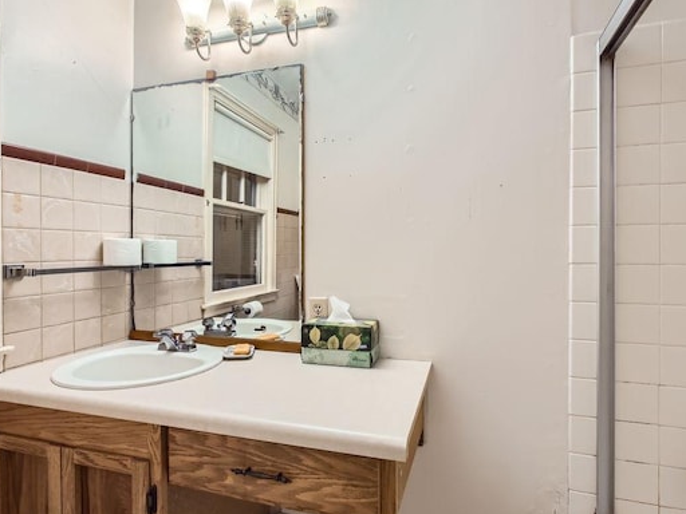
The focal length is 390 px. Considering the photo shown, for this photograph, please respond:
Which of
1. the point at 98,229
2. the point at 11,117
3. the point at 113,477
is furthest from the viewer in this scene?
the point at 98,229

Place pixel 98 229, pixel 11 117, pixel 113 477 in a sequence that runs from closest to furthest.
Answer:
1. pixel 113 477
2. pixel 11 117
3. pixel 98 229

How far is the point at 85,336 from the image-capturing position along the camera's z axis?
1392 mm

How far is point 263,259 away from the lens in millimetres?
1418

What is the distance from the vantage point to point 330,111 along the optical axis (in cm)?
136

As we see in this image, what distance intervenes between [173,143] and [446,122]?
1047mm

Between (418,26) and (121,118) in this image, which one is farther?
(121,118)

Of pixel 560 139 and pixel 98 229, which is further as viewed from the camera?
pixel 98 229

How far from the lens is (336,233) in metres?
1.36

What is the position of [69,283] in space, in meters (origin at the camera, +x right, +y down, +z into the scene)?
(-0.93, 0.09, 1.33)

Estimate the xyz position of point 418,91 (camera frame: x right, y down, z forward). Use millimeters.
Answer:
(249, -543, 1275)

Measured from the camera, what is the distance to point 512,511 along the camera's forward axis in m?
1.20

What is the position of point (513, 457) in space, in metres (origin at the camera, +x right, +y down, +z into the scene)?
(0.53, 0.62, 1.20)

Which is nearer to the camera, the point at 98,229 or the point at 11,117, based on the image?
the point at 11,117

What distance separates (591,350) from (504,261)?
0.36 metres

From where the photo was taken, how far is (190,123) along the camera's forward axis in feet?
4.98

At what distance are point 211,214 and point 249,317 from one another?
1.37ft

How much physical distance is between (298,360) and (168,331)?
51 centimetres

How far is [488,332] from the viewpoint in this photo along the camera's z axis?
1.22m

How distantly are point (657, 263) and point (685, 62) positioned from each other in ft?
1.83

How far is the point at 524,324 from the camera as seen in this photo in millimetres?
1192

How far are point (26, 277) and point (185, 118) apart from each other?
30.3 inches

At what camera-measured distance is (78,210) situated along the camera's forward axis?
1.36 meters
